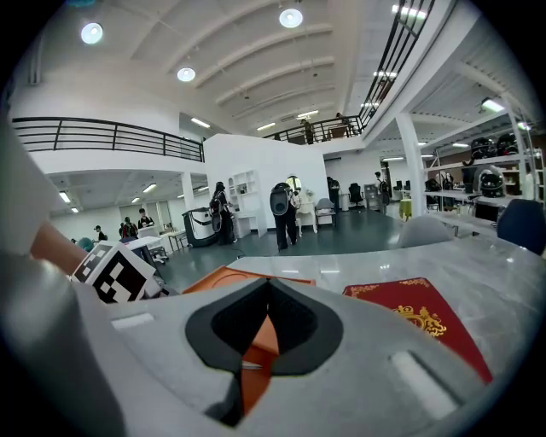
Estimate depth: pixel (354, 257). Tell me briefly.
0.39 m, roughly.
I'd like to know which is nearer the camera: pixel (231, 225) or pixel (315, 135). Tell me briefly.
Pixel (231, 225) is closer to the camera.
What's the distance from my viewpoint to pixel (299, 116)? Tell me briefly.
Somewhere near 4.83 m.
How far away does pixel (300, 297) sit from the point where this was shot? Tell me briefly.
Its depth is about 0.07 m.
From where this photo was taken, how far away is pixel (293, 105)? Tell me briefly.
It's 4.60 m away.
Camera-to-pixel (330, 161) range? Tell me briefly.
Somewhere near 4.20 m.
